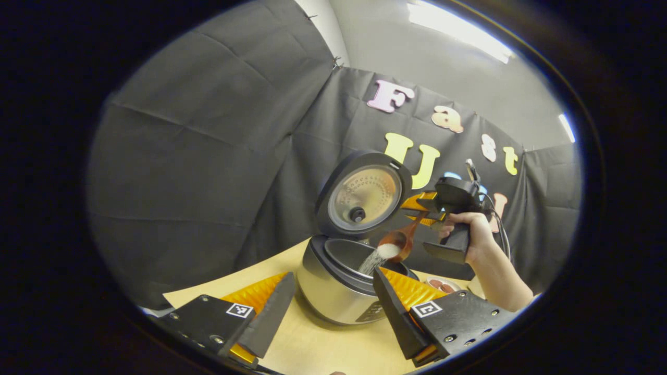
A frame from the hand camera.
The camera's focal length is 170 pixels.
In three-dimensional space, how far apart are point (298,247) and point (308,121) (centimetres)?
Between point (298,247) and point (308,121), the distance is 81.4 centimetres.

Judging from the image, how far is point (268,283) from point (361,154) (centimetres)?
Between point (268,283) and point (361,154), the distance is 30.3 centimetres.

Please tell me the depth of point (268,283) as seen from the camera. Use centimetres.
From the lens, point (268,283) is about 10.8 centimetres away.

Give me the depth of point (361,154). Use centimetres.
The distance between the lens and point (361,154) is 33.2 centimetres.

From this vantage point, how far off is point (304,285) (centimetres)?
The camera sees point (304,285) at a depth of 27.9 centimetres.

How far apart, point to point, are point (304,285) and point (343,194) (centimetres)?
A straight line from point (304,285) to point (343,194) would be 24.3 centimetres long.

